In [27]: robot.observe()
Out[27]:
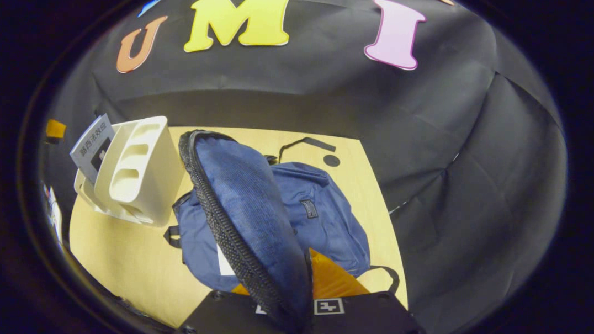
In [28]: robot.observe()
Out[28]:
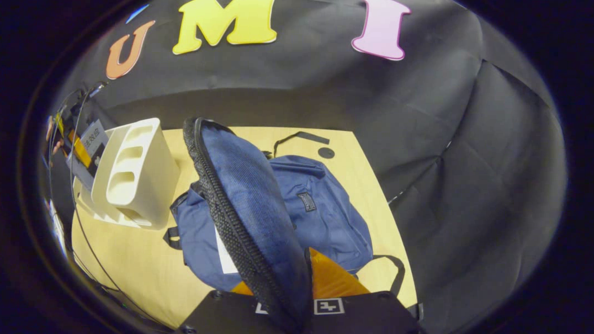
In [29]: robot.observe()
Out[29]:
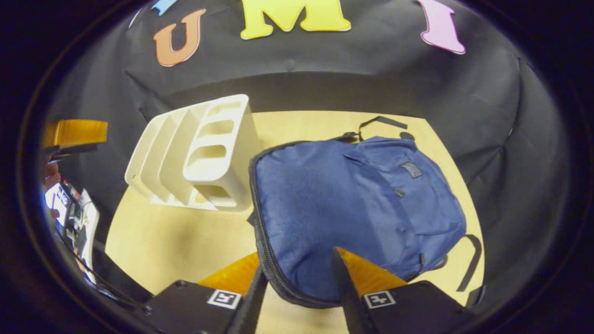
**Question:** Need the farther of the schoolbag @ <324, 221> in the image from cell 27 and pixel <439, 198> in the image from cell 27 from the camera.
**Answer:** pixel <439, 198> in the image from cell 27

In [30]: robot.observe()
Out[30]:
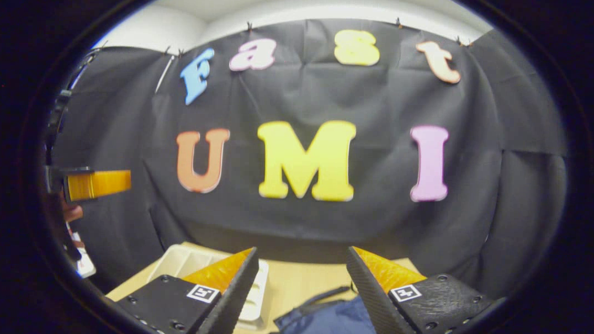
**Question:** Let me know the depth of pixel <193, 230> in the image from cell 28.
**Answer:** around 0.321 meters

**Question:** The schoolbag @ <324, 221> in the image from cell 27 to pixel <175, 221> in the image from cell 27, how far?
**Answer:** around 0.385 meters

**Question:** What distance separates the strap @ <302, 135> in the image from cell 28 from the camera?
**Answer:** around 0.675 meters

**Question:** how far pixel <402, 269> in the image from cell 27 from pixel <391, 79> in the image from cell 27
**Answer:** around 0.630 meters

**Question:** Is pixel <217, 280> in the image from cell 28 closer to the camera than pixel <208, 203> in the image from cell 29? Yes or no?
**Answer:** yes

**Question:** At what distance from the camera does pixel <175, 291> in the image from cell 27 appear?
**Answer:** around 0.243 meters

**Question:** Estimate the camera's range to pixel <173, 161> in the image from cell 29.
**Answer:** around 0.374 meters

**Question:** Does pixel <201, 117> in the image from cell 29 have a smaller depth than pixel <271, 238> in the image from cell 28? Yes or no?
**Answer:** no

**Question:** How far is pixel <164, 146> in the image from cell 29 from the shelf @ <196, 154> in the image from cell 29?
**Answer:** around 0.198 meters

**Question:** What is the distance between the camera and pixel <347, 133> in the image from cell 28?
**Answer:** around 0.726 meters

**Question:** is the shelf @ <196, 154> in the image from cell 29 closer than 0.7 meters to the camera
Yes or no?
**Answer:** yes

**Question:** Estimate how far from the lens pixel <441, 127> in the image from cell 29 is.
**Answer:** around 0.586 meters

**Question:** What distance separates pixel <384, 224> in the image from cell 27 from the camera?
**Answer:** around 0.430 meters

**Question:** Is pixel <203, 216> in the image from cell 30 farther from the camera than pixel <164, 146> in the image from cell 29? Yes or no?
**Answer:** yes

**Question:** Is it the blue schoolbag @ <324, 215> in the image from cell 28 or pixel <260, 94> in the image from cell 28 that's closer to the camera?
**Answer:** the blue schoolbag @ <324, 215> in the image from cell 28

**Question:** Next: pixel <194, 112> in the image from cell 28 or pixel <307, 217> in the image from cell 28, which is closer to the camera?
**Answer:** pixel <307, 217> in the image from cell 28

